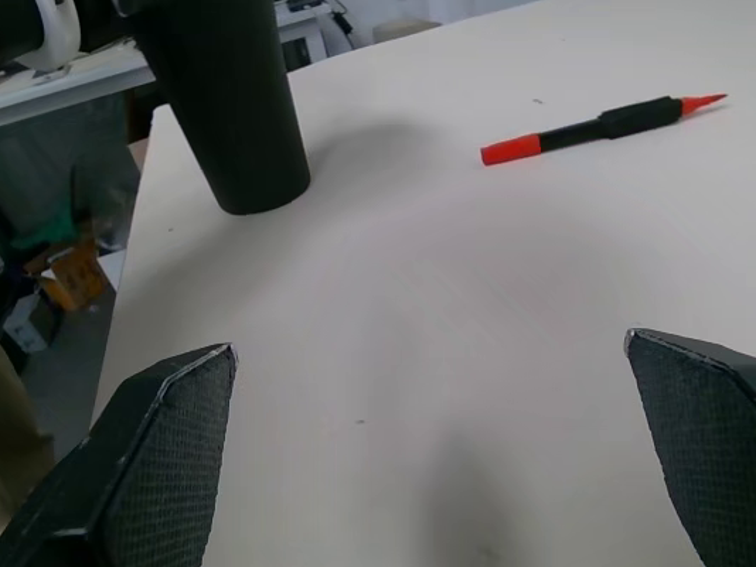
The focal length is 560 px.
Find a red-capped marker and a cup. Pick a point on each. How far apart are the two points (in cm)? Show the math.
Red-capped marker: at (600, 127), depth ≈ 30.8 cm
Cup: at (225, 95), depth ≈ 28.9 cm
Difference across the image ≈ 20.3 cm
Depth difference = 30.8 − 28.9 = 1.9 cm
Straight-line distance = √(difference across the image² + depth difference²) = √(20.3² + 1.9²) = 20.4 cm
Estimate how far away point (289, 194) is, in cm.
33.7
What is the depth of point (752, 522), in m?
0.07
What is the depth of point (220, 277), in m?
0.29
